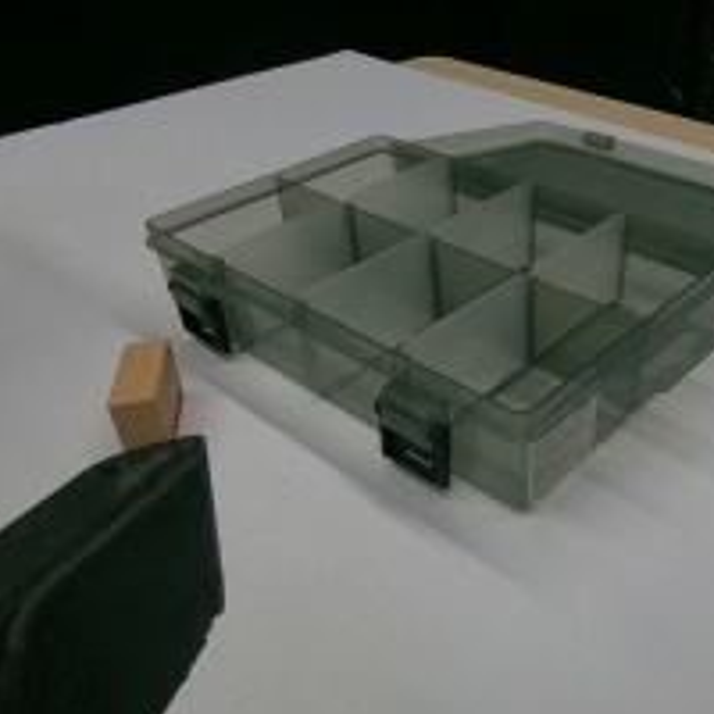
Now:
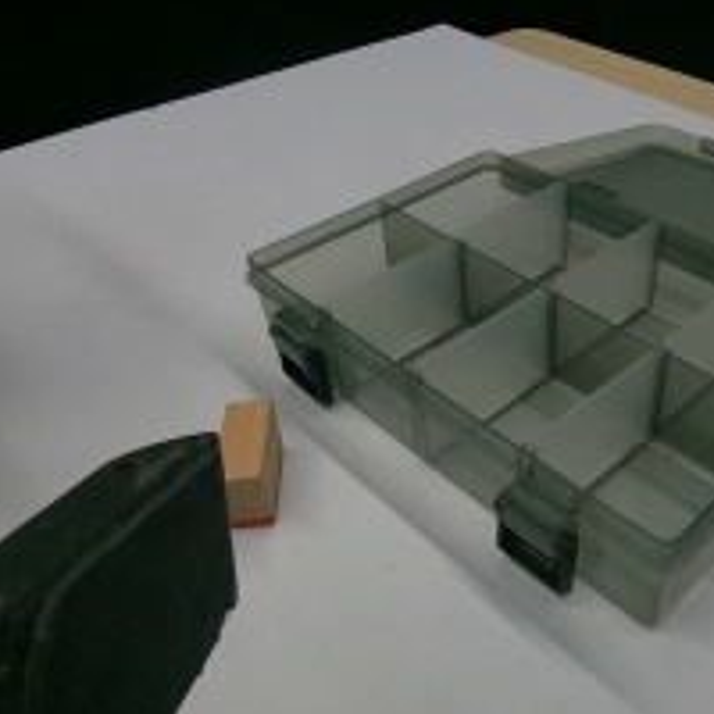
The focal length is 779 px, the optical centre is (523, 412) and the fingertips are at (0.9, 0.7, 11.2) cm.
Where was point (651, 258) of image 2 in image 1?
[528, 217]
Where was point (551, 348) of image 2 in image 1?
[436, 293]
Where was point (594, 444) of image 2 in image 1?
[469, 356]
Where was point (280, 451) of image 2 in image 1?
[179, 391]
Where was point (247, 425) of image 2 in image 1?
[143, 360]
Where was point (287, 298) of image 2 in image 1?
[184, 253]
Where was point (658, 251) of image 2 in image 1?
[535, 211]
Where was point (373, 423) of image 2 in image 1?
[271, 369]
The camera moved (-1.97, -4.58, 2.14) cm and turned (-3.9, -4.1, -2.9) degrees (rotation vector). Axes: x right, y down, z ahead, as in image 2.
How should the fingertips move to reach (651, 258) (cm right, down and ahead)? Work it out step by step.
Match in image 1: (528, 217)
Lens distortion: small
Without the rotation = (528, 217) rotated by (3.9, 4.1, 2.9) degrees = (596, 161)
Disparity in y = 161 − 258 = -97 px
Pixels from centre = 161 − 412 = -251 px
Depth = (focal length × move down − pixels from centre × move ahead) ÷ disparity = (779 × (-4.58) − (-251) × 2.14) ÷ (-97) = (-3567.82 − (-537.14)) ÷ (-97) = -3030.68 ÷ (-97) = 31.2 cm
Right of the camera = (x − centre x) × depth ÷ focal length = (651 − 523) × 31.2 ÷ 779 = 5.1 cm
Down from the camera = (y − centre y) × depth ÷ focal length = (258 − 412) × 31.2 ÷ 779 = -6.2 cm
Offset = (right, down, depth) − fingertips = (5.1, -6.2, 31.2) − (0.9, 0.7, 11.2) = (4.2, -6.9, 20.0) cm
Would closing now pinch that exact spot? no
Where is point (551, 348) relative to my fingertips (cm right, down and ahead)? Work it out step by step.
Match in image 1: (436, 293)
Lens distortion: small
Without the rotation = (436, 293) rotated by (3.9, 4.1, 2.9) degrees = (499, 236)
Disparity in y = 236 − 348 = -112 px
Pixels from centre = 236 − 412 = -176 px
Depth = (focal length × move down − pixels from centre × move ahead) ÷ disparity = (779 × (-4.58) − (-176) × 2.14) ÷ (-112) = (-3567.82 − (-376.64)) ÷ (-112) = -3191.18 ÷ (-112) = 28.5 cm
Right of the camera = (x − centre x) × depth ÷ focal length = (551 − 523) × 28.5 ÷ 779 = 1.0 cm
Down from the camera = (y − centre y) × depth ÷ focal length = (348 − 412) × 28.5 ÷ 779 = -2.3 cm
Offset = (right, down, depth) − fingertips = (1.0, -2.3, 28.5) − (0.9, 0.7, 11.2) = (0.1, -3.0, 17.3) cm
Would closing now pinch that exact spot? no
